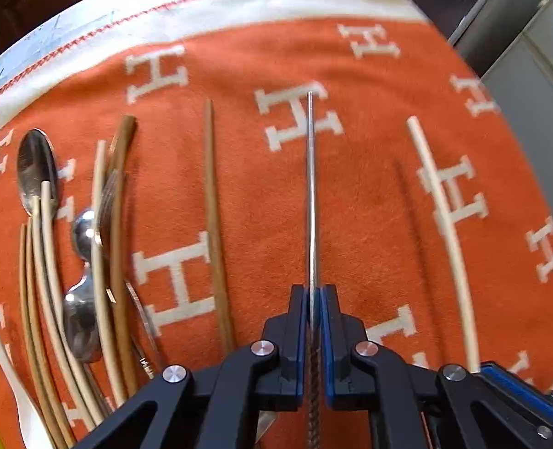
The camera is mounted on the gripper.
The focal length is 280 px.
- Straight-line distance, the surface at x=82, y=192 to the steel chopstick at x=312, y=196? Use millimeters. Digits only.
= 134
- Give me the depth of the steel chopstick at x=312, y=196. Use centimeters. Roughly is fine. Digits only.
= 14
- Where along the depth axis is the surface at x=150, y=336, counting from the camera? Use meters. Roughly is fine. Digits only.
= 0.12
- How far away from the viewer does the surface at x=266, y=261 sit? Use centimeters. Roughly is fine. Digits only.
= 14
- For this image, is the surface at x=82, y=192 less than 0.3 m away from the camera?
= Yes.
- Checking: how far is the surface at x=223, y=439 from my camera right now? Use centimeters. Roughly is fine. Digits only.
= 5
